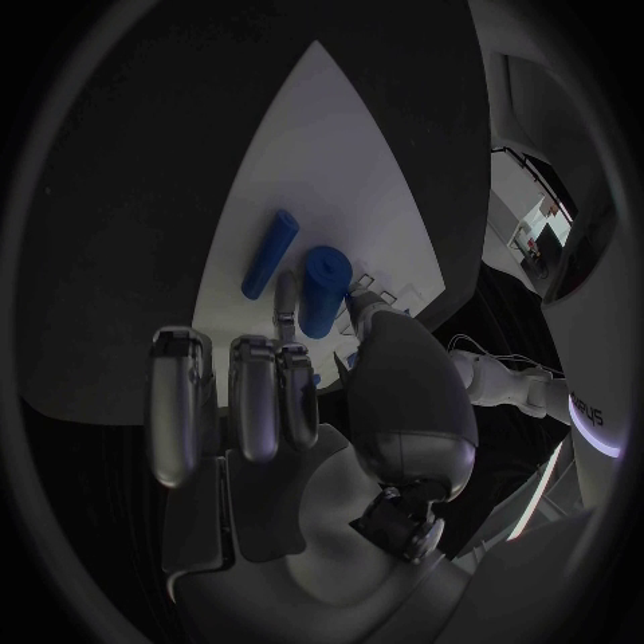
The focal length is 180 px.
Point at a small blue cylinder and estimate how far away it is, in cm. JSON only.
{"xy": [285, 227], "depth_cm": 8.9}
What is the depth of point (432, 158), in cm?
10.2
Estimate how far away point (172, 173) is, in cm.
5.9
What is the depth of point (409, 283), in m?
0.228
